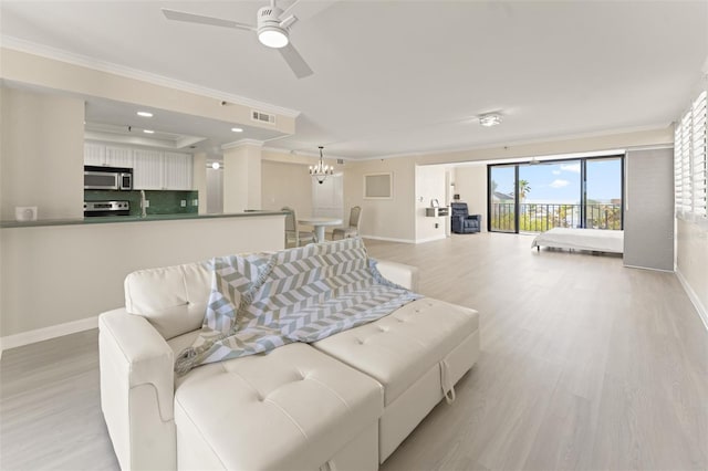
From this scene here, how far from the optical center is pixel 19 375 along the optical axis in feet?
7.20

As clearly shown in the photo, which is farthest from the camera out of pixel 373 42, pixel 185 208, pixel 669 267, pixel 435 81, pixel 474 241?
pixel 474 241

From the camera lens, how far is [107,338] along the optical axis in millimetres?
1467

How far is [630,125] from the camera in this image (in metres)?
5.40

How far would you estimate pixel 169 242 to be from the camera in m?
3.54

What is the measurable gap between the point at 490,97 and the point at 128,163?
621 centimetres

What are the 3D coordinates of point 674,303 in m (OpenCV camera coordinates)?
(3.69, 0.78, 3.67)

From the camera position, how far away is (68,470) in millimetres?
1428

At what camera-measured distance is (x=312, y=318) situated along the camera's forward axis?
203 centimetres

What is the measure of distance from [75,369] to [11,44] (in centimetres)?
269

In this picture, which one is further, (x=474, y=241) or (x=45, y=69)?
(x=474, y=241)

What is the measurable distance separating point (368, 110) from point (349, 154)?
4.28m

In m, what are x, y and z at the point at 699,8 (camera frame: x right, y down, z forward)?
(2.33, -1.53, 2.14)

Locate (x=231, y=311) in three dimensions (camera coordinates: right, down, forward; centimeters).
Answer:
(-70, 43, 182)

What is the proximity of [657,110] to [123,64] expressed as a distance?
21.9ft

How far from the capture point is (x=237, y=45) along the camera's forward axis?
8.81 feet

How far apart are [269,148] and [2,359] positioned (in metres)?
6.15

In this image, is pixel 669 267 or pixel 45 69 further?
pixel 669 267

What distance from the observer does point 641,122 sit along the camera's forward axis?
5172mm

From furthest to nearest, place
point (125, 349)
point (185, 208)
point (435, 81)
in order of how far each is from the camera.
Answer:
point (185, 208) → point (435, 81) → point (125, 349)

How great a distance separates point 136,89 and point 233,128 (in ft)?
4.07

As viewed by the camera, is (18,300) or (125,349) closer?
(125,349)

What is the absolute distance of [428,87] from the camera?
3.67 meters
